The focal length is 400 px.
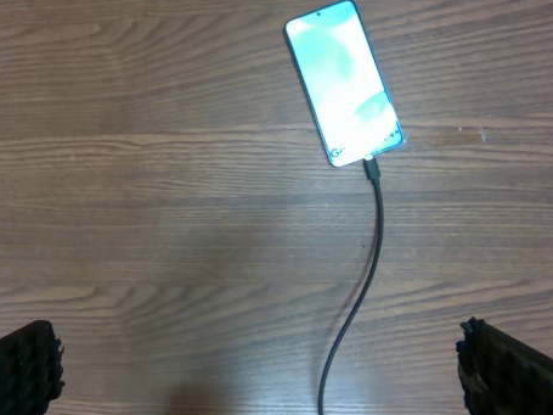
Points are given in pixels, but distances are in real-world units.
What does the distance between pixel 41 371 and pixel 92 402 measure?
1.273 feet

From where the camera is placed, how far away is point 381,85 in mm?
398

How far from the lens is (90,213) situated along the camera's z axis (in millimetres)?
408

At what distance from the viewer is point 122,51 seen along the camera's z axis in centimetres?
40.9

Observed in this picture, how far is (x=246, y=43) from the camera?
408 mm

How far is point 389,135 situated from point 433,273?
5.64 inches

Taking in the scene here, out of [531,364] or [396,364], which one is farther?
[396,364]

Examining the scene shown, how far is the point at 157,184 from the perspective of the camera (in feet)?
1.337

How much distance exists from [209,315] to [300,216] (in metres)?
0.139

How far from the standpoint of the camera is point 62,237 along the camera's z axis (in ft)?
1.340

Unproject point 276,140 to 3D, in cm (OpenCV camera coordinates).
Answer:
(-0.1, -6.9, 40.7)

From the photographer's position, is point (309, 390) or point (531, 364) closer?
point (531, 364)

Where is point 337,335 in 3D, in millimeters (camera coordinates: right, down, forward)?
(61, 128, 404)

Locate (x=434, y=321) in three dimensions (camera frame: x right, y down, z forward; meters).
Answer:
(0.156, 0.113, 0.403)

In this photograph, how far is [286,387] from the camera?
0.404 meters

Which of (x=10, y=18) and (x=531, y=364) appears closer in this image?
(x=531, y=364)

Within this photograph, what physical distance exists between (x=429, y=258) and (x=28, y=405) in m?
0.382

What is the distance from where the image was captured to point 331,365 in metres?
0.404

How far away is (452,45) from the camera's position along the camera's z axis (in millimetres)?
407

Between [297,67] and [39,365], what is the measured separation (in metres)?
0.372

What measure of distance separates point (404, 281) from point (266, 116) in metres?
0.217
